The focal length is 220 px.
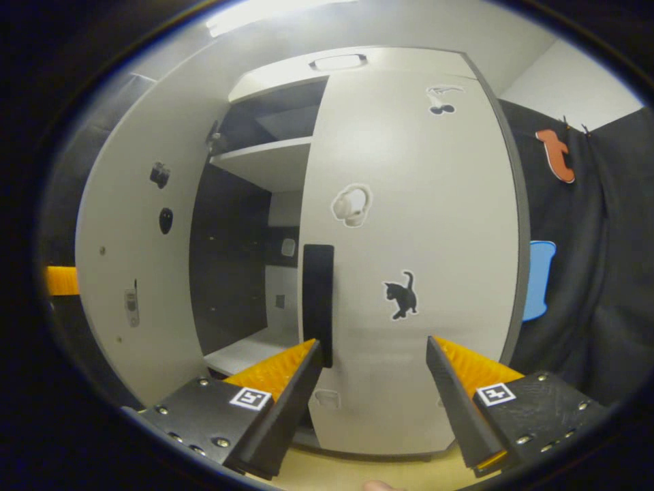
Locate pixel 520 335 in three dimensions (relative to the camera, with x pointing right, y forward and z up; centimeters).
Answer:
(62.1, 45.0, -34.8)

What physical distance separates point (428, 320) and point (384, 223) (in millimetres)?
125

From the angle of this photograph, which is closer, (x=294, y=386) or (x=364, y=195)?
(x=294, y=386)

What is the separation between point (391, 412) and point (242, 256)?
444 mm

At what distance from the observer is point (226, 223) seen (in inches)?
16.59

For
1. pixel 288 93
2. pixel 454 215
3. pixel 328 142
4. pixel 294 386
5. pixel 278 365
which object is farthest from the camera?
pixel 288 93

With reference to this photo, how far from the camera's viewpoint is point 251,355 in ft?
1.20

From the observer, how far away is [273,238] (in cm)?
57.7

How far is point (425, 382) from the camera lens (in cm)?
18.8

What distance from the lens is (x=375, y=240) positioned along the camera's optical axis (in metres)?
0.22

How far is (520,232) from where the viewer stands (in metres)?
0.17

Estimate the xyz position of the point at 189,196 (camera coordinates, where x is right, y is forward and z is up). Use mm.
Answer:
(-246, 321, 95)

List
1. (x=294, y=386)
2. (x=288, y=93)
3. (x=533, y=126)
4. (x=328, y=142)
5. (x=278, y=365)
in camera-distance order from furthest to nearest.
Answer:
(x=533, y=126), (x=288, y=93), (x=328, y=142), (x=278, y=365), (x=294, y=386)

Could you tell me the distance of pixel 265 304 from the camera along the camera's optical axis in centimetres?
55.7

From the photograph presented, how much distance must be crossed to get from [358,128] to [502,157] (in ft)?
0.61

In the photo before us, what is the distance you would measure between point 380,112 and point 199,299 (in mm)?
443

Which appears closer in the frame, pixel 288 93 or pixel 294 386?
pixel 294 386

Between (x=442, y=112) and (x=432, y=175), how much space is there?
0.12 meters

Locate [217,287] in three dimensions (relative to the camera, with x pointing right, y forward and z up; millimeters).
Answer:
(-225, 397, -92)

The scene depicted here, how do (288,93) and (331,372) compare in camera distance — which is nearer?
(331,372)

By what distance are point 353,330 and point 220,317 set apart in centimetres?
31.4

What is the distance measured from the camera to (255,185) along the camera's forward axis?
0.50 m

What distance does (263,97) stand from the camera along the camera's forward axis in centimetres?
33.5
